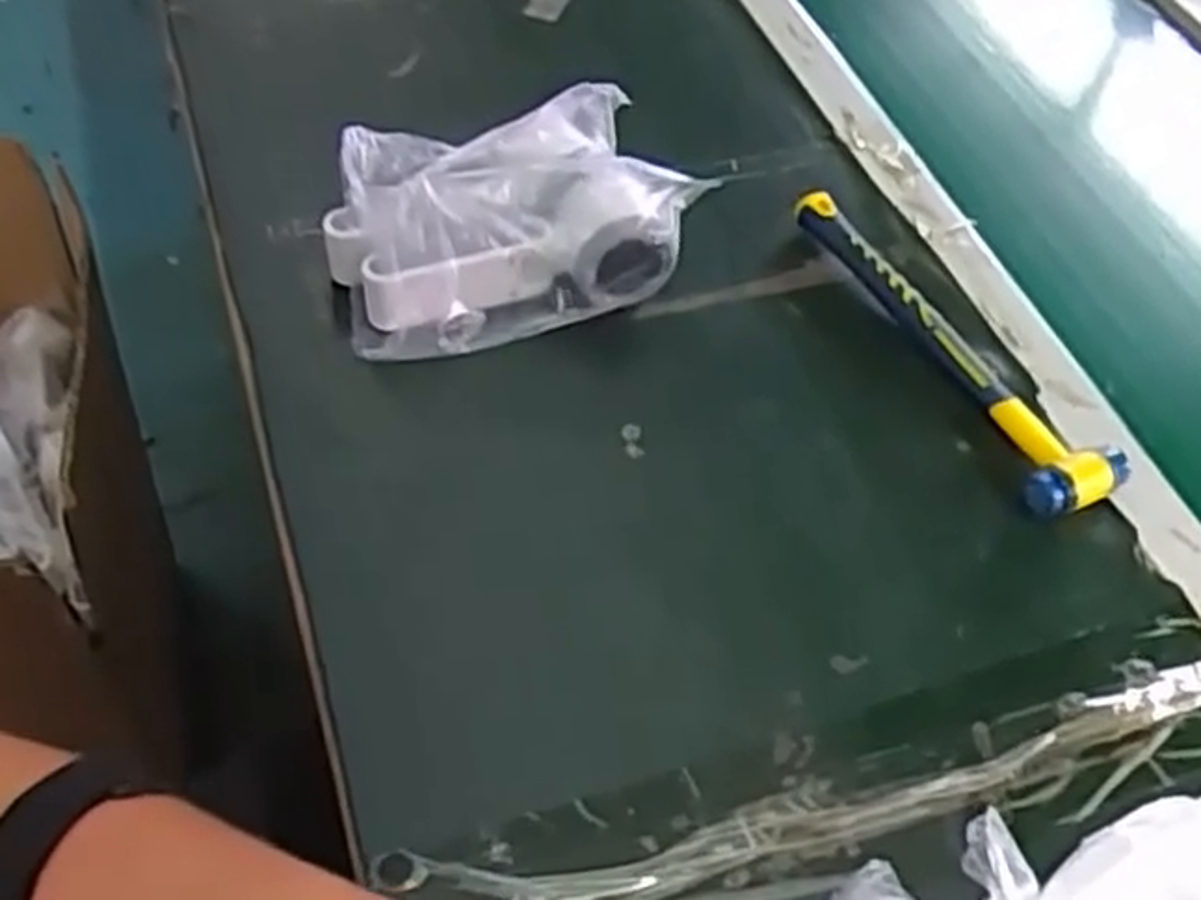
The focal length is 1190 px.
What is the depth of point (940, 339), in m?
0.65
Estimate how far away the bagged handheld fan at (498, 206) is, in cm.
66.2
